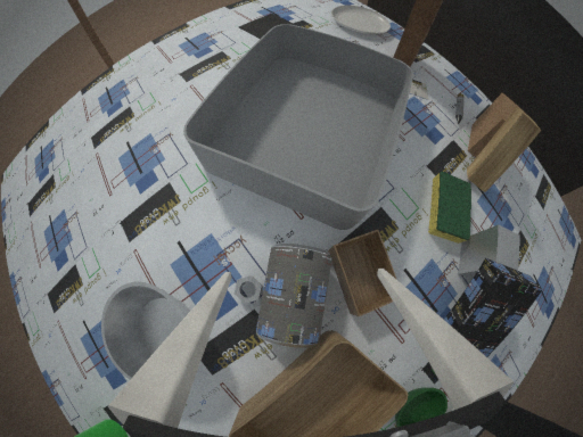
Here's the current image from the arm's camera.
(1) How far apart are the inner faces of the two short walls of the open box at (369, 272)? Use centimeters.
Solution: 8.8cm
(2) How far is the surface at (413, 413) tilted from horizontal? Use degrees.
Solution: 1°
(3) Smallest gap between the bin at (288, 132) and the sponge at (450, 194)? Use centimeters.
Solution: 9.8cm
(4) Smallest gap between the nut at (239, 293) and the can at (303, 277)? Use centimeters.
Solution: 1.0cm
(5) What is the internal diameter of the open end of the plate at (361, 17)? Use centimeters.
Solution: 15.5cm
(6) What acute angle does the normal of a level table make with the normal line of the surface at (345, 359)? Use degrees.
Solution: 0°
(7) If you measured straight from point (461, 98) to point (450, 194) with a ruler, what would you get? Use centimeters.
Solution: 27.3cm
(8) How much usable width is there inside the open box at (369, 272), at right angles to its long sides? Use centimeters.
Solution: 5.9cm
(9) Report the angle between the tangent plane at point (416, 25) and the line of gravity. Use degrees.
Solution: 0°
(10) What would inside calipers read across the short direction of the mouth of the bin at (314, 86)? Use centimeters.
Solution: 25.4cm
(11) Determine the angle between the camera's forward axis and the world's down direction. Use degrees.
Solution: 16°
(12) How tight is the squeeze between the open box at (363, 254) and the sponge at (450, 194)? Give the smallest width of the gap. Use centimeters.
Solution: 9.8cm
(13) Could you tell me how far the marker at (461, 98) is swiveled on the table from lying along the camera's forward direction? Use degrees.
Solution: 22°
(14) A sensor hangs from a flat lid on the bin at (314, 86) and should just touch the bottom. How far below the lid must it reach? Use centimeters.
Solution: 8.3cm
